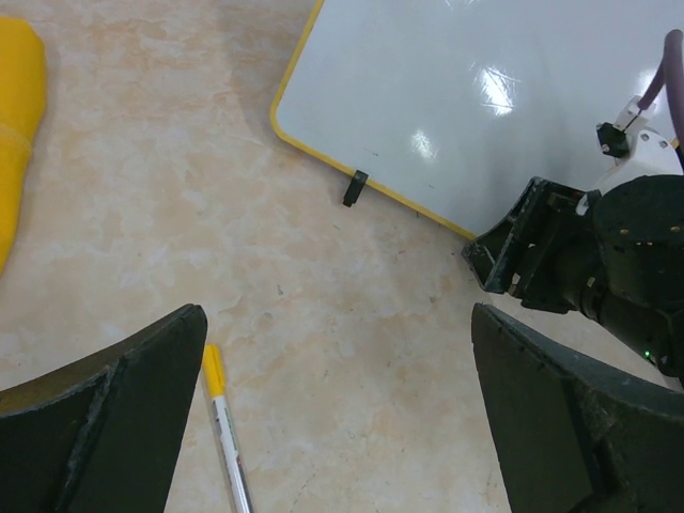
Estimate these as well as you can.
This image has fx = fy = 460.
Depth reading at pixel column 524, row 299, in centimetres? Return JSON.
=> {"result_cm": 37.3}
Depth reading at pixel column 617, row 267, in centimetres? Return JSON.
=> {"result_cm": 25.8}
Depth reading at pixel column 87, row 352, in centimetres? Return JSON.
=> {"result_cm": 32.7}
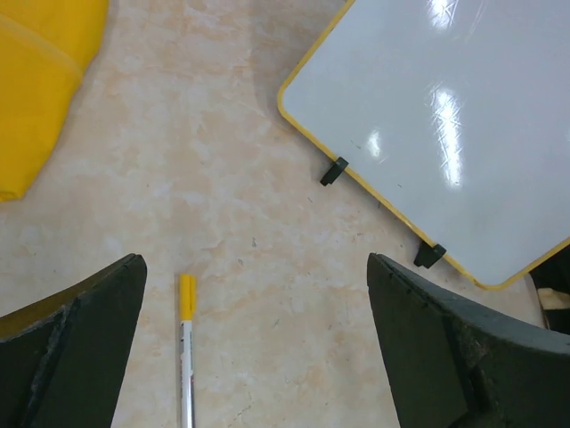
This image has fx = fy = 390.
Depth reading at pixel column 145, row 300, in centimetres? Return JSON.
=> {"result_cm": 32.3}
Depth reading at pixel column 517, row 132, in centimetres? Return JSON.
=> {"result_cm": 40.9}
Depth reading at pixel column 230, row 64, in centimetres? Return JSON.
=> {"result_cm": 45.8}
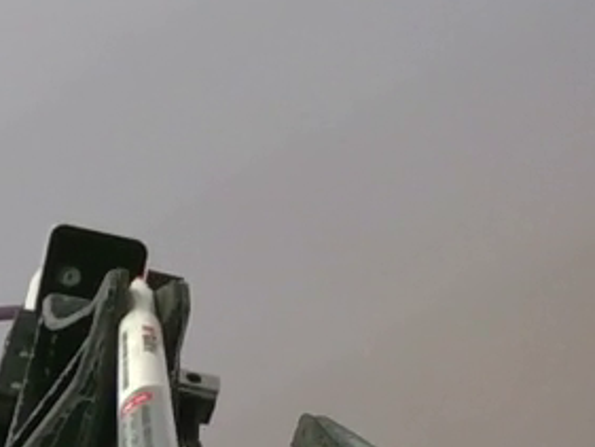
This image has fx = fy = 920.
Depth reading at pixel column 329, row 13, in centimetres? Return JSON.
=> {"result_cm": 75.5}
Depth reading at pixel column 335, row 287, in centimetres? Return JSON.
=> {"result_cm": 77.1}
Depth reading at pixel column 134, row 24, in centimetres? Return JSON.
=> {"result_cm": 71.0}
